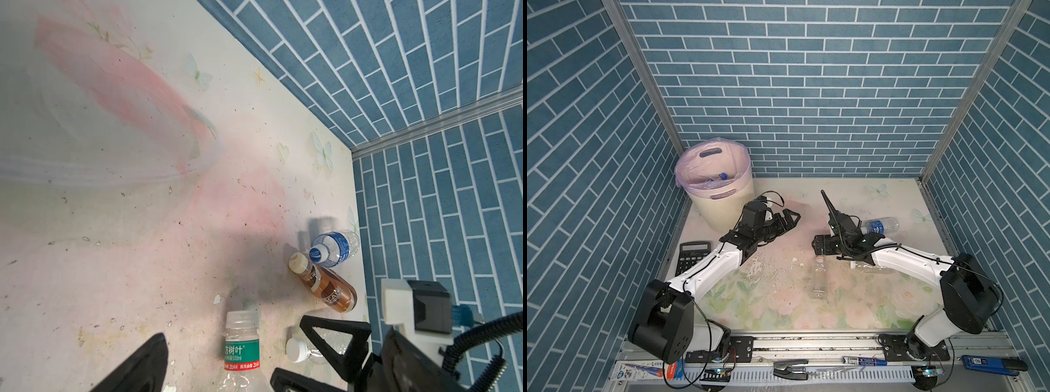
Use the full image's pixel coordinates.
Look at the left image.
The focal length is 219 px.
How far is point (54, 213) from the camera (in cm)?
17.8
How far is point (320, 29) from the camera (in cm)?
40.2
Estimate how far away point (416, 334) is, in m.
0.151
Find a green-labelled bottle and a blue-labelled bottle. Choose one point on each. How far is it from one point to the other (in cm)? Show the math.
Green-labelled bottle: at (241, 353), depth ≈ 24.6 cm
Blue-labelled bottle: at (337, 247), depth ≈ 42.8 cm
Gap in the image plane ≈ 18.0 cm
Depth gap = 42.8 - 24.6 = 18.2 cm
Total distance = √(gap in the image plane² + depth gap²) = √(18.0² + 18.2²) = 25.6 cm
